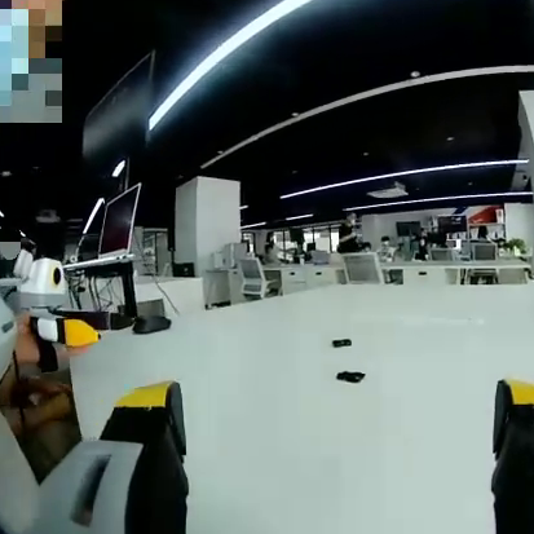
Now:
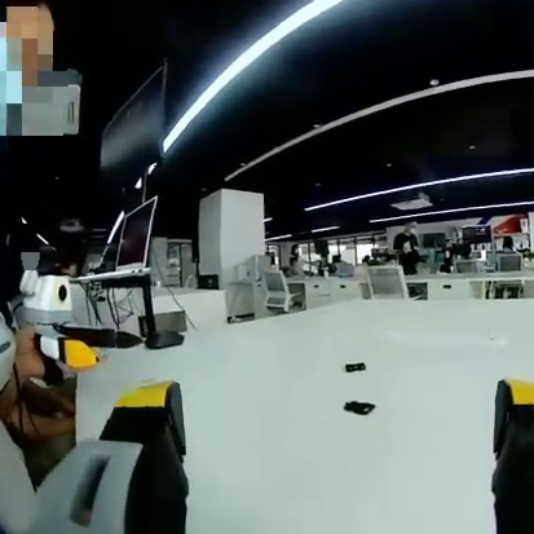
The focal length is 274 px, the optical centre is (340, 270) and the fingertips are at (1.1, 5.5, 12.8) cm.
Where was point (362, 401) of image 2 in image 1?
[352, 372]
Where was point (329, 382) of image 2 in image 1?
[317, 359]
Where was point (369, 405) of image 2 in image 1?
[359, 374]
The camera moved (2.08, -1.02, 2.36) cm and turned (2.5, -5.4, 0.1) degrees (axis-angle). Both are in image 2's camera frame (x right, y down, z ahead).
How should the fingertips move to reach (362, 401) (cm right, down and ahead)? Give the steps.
In image 1: (352, 372)
Lens distortion: too large to triangulate
Estimated depth: about 29.4 cm
Right of the camera: about 2.6 cm
Down from the camera: about 15.4 cm
Offset = (right, down, depth) - fingertips = (2.6, 15.4, 29.4) - (1.1, 5.5, 12.8) = (1.5, 9.9, 16.6) cm
Between the fingers? no
